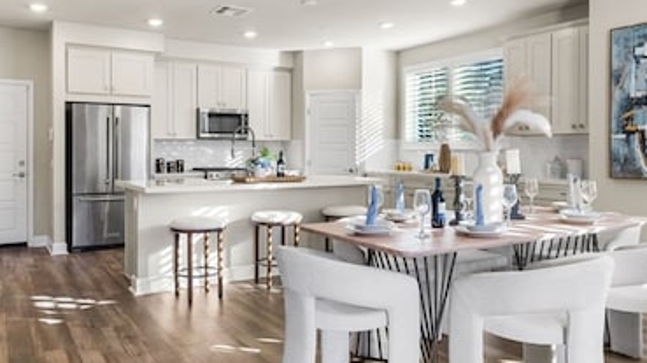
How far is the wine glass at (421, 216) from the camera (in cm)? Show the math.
Edges: (421, 189), (423, 238)
Actual size: about 24.3 cm
Apparent size = sqrt((423 - 421)^2 + (238 - 189)^2) = 49 px
Focal length: about 560 px
Depth = focal length * actual size / apparent size = 560 * 24.3 / 49 = 277.7 cm
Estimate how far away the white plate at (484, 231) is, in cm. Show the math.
Edges: (456, 231), (507, 230)
Actual size: about 24.5 cm
Apparent size = sqrt((507 - 456)^2 + (231 - 230)^2) = 51 px
Depth = focal length * actual size / apparent size = 560 * 24.5 / 51 = 269.0 cm
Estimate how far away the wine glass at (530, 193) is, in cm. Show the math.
Edges: (528, 177), (530, 213)
Actual size: about 21.5 cm
Apparent size = sqrt((530 - 528)^2 + (213 - 177)^2) = 36 px
Depth = focal length * actual size / apparent size = 560 * 21.5 / 36 = 334.4 cm
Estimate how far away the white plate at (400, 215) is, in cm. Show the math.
Edges: (381, 214), (415, 215)
Actual size: about 19.1 cm
Apparent size = sqrt((415 - 381)^2 + (215 - 214)^2) = 34 px
Depth = focal length * actual size / apparent size = 560 * 19.1 / 34 = 314.6 cm
